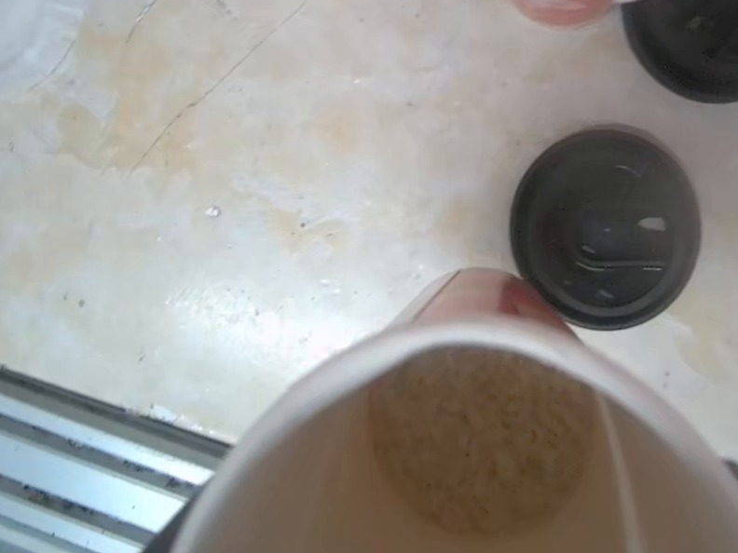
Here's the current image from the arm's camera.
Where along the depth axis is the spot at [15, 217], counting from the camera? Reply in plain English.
It's 36.9 centimeters away.
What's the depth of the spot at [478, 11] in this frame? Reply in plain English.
About 28.9 centimeters from the camera.
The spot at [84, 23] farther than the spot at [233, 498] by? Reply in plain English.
25.2 centimeters.
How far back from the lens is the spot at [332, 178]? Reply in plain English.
Somewhere near 32.2 centimeters.
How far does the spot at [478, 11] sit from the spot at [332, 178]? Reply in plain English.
About 10.7 centimeters apart.
